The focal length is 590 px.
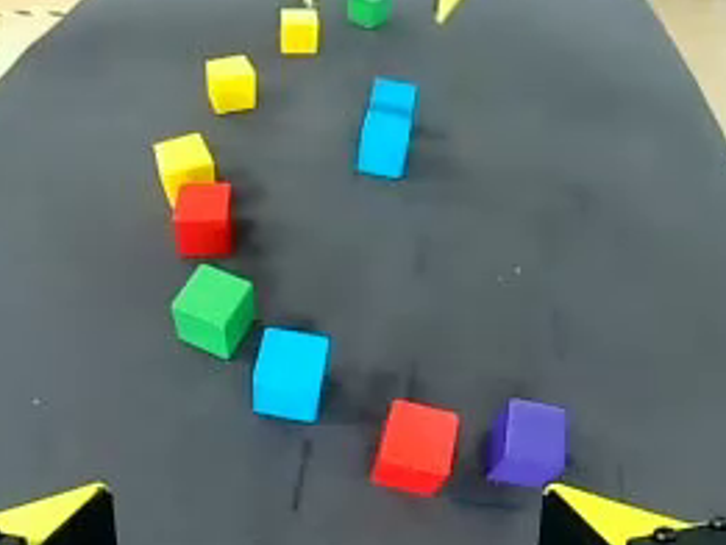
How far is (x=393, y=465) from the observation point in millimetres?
235

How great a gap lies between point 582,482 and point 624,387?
0.064m

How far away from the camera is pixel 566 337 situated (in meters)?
0.314

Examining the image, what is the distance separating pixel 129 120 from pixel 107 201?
0.088 m

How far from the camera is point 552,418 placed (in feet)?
0.816

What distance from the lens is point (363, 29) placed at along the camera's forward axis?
51.7 centimetres

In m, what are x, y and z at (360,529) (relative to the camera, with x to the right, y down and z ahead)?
(-0.001, 0.111, 0.238)

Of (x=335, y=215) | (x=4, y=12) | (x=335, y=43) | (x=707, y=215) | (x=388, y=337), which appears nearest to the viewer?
(x=388, y=337)

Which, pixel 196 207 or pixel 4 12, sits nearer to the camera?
pixel 196 207

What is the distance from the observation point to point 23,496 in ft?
0.742

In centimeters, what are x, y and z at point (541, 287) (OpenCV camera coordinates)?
(10.5, 0.9, 33.6)

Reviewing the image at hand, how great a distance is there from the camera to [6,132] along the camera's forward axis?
0.391m

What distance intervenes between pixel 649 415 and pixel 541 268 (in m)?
0.111

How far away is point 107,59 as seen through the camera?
46.1 cm

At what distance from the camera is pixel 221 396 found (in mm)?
273

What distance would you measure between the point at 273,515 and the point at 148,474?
0.061 metres

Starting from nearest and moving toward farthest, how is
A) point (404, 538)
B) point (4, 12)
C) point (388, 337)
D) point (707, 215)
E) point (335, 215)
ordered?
point (404, 538) → point (388, 337) → point (335, 215) → point (707, 215) → point (4, 12)

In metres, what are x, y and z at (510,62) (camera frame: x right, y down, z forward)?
(0.135, -0.193, 0.504)

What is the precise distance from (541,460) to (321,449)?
0.326ft

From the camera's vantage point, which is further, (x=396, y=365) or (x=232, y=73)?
(x=232, y=73)

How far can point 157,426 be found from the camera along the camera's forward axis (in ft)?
0.851

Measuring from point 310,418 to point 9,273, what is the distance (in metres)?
0.203

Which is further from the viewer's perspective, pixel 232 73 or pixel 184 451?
pixel 232 73
